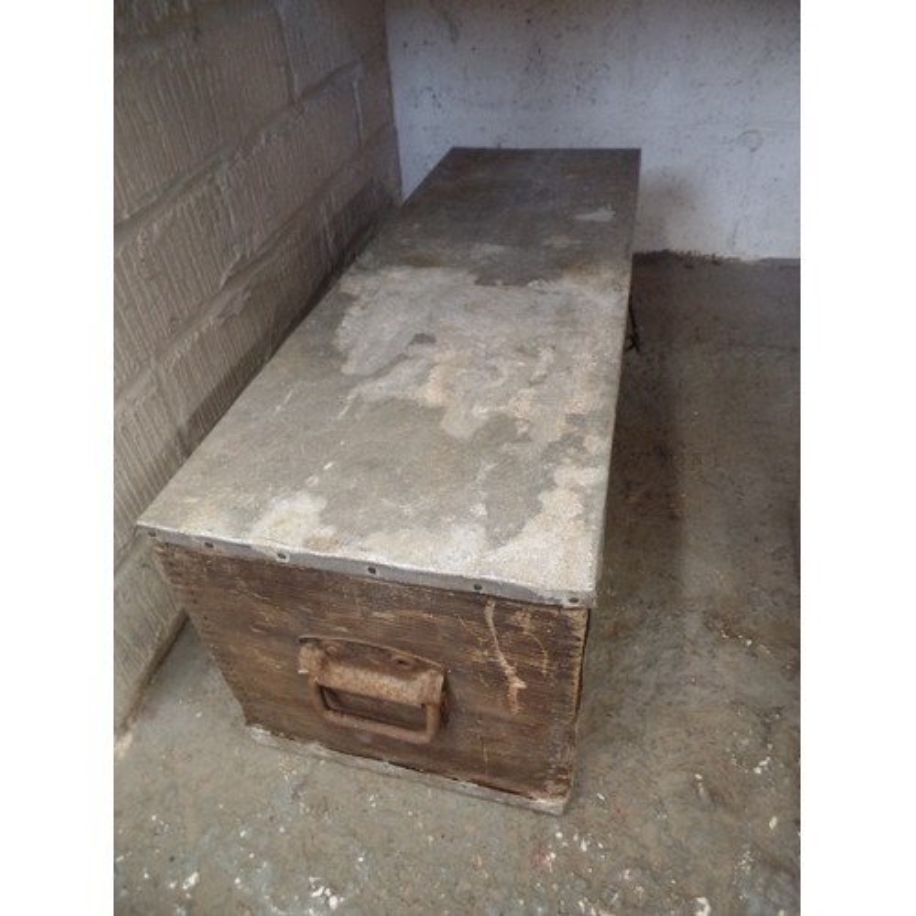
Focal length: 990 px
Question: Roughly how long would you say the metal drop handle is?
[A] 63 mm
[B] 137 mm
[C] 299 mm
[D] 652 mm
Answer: [B]

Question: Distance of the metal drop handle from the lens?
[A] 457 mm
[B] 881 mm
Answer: [B]

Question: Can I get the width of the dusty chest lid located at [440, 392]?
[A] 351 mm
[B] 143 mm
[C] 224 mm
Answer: [A]

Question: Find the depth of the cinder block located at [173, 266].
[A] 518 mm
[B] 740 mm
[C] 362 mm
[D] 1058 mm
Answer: [D]

